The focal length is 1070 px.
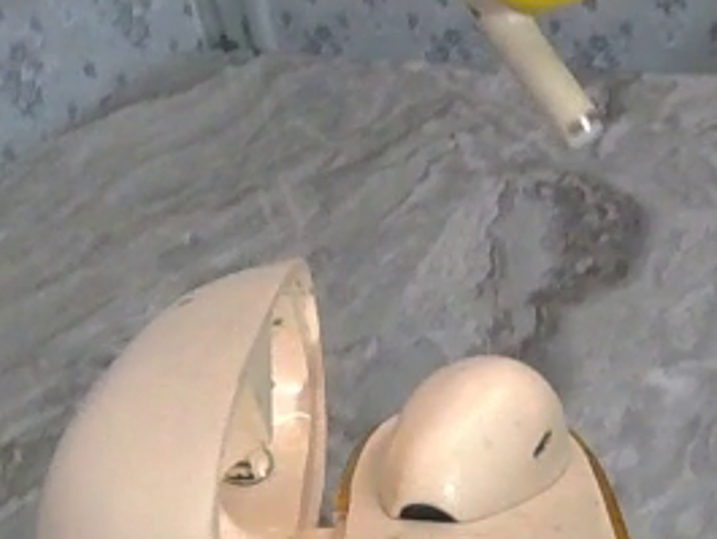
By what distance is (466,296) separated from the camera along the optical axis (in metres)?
0.477

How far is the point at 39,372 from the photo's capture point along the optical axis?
1.622 ft

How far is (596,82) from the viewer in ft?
2.101

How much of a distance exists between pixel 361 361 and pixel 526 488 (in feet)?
1.211

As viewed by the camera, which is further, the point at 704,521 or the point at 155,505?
the point at 704,521

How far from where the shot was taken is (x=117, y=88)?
2.649 feet

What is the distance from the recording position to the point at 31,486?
42.8cm

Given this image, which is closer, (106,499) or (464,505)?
(106,499)

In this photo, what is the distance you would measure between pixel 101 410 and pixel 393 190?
0.509 metres

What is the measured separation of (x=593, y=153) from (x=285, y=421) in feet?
1.649

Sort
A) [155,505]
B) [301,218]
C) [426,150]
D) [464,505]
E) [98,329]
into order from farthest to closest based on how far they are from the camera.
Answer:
[426,150]
[301,218]
[98,329]
[464,505]
[155,505]

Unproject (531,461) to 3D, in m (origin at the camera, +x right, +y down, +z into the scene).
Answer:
(0.014, 0.015, 0.084)

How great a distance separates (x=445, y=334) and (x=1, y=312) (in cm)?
23.1

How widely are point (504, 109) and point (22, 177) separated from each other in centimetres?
30.0

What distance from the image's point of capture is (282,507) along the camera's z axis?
0.259ft

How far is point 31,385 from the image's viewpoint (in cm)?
48.5

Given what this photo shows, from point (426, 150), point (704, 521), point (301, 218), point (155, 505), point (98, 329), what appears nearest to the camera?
point (155, 505)

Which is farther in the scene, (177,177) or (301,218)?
(177,177)

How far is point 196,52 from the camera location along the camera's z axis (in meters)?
0.813

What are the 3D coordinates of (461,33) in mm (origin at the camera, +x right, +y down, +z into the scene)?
(78, -175, 795)

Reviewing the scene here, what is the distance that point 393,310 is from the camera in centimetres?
47.8

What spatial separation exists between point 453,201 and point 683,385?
0.616 ft

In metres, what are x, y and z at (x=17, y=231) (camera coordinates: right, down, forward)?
(-0.190, -0.021, 0.619)
